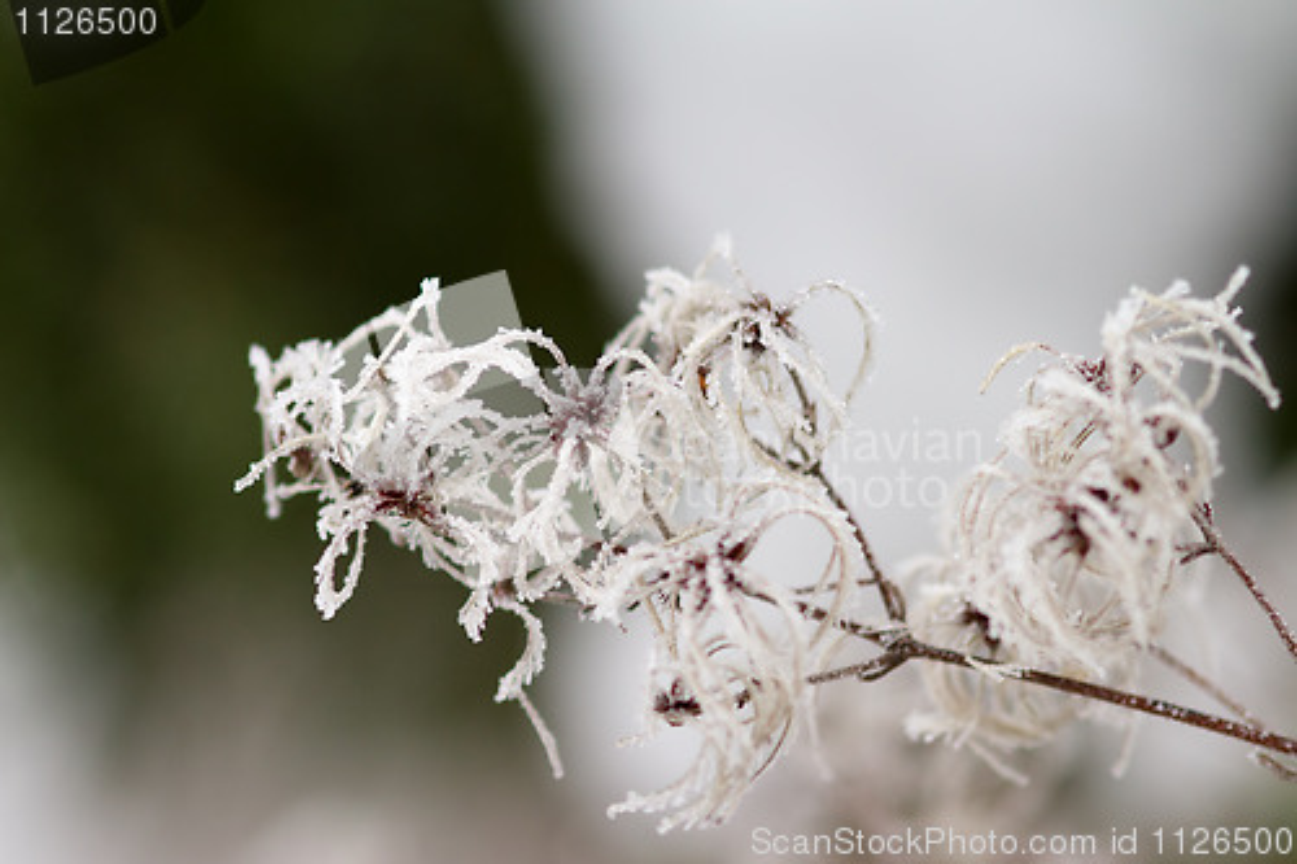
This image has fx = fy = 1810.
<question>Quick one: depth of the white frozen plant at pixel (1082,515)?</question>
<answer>about 258 millimetres</answer>
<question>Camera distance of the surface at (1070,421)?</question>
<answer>about 271 millimetres</answer>
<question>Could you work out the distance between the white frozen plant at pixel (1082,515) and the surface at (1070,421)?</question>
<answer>about 19 millimetres</answer>
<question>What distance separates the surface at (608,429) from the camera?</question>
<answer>about 286 millimetres</answer>
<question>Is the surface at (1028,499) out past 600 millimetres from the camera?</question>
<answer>no</answer>
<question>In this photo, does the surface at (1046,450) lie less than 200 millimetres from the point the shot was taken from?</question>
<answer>no</answer>
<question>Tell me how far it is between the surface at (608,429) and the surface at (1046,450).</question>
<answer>about 68 millimetres</answer>
